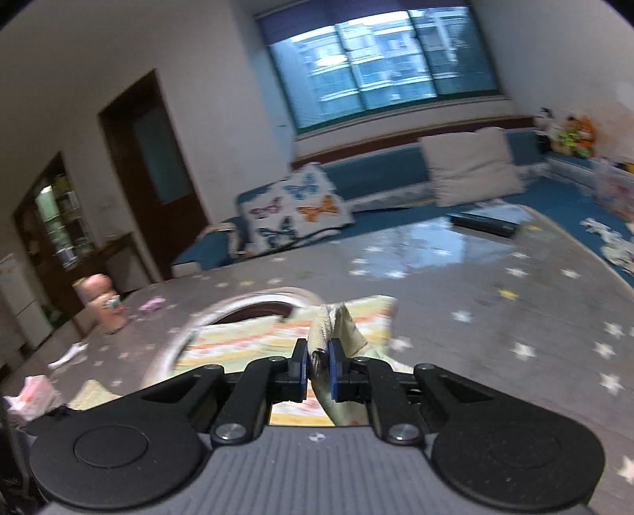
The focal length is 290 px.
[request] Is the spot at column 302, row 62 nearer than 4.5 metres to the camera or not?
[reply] Yes.
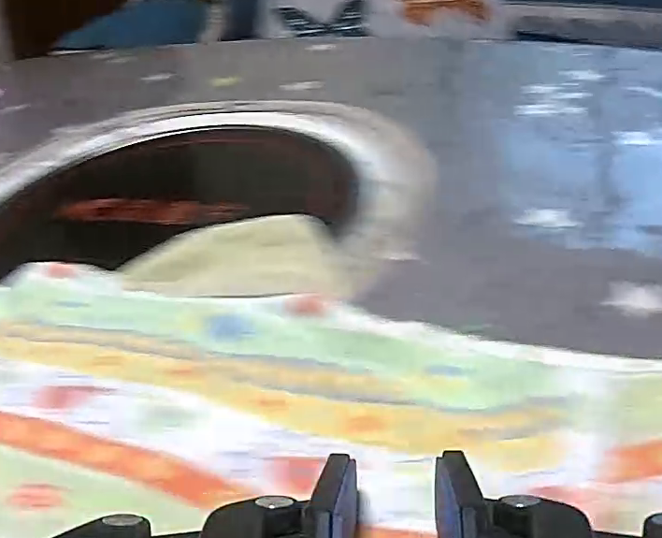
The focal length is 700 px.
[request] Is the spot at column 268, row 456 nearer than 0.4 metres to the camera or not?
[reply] Yes.
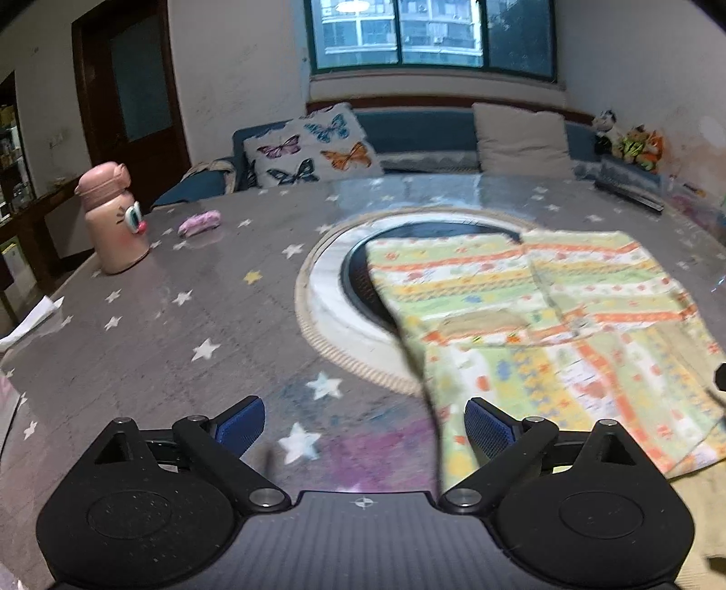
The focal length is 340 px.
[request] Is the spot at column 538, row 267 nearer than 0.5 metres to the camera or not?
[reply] Yes.
